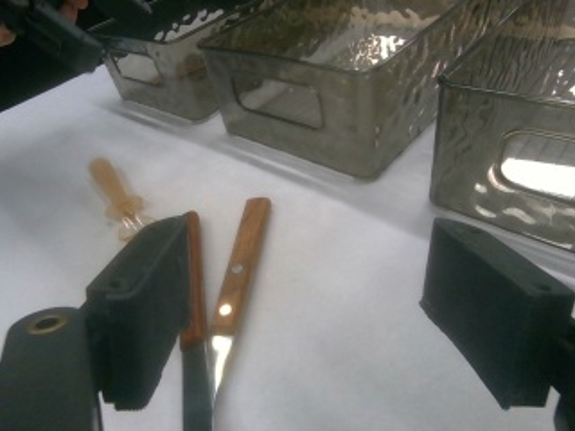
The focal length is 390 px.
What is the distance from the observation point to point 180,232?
0.293ft

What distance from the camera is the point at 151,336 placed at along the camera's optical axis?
0.236 feet

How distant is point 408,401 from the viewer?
15.8cm

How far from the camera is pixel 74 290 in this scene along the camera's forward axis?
0.761 feet

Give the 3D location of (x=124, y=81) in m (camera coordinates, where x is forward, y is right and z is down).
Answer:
(0.405, -0.172, -0.142)

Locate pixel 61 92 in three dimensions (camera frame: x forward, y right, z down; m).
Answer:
(0.480, -0.285, -0.156)

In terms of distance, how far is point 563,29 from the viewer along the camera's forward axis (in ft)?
1.147

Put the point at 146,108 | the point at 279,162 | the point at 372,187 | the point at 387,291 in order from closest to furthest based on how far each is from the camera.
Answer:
the point at 387,291 → the point at 372,187 → the point at 279,162 → the point at 146,108

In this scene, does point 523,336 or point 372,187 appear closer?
point 523,336

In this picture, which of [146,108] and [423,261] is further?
[146,108]

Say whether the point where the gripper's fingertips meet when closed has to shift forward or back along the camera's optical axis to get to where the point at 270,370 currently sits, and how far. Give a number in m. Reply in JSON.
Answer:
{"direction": "forward", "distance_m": 0.064}

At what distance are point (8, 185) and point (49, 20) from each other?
17.9cm

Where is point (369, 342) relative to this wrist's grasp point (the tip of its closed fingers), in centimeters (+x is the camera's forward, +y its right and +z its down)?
(6.7, 3.3, 5.1)

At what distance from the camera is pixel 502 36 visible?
9.16 inches

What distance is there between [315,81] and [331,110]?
0.065ft

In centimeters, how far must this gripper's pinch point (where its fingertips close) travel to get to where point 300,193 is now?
15.4

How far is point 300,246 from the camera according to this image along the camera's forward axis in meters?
0.229

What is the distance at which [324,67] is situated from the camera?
224 mm

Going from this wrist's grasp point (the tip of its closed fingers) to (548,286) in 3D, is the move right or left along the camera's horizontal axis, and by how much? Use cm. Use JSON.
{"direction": "right", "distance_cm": 4.1}

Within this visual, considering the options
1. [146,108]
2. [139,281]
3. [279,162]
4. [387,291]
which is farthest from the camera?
[146,108]

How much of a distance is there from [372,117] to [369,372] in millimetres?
141

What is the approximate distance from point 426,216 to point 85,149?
30.9cm

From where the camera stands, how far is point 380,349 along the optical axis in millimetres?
176

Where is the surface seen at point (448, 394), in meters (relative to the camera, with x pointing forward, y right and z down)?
(0.158, 0.064, 0.072)

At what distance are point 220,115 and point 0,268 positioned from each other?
8.40 inches

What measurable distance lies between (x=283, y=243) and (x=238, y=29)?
19.2cm
